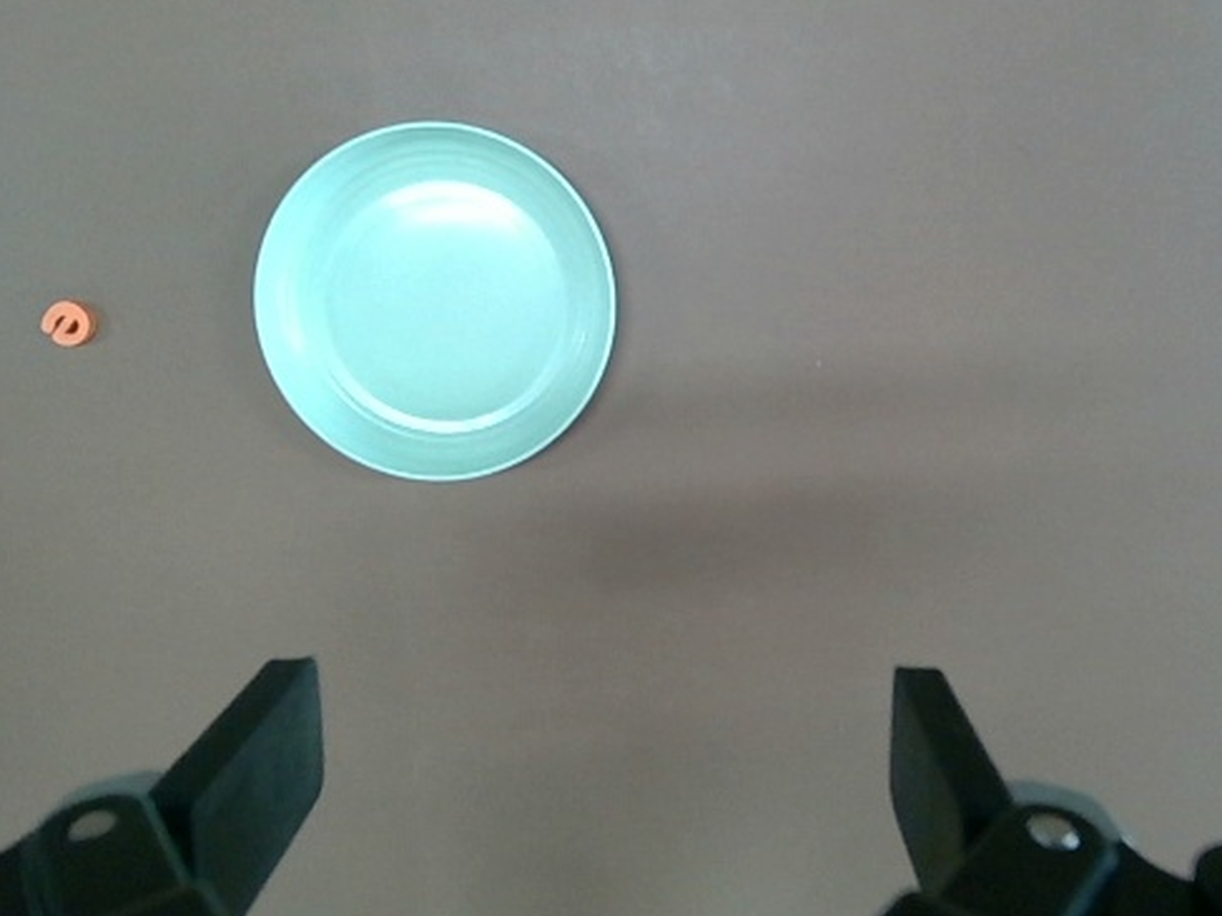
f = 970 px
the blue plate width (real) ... 19.8 cm
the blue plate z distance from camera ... 55.3 cm
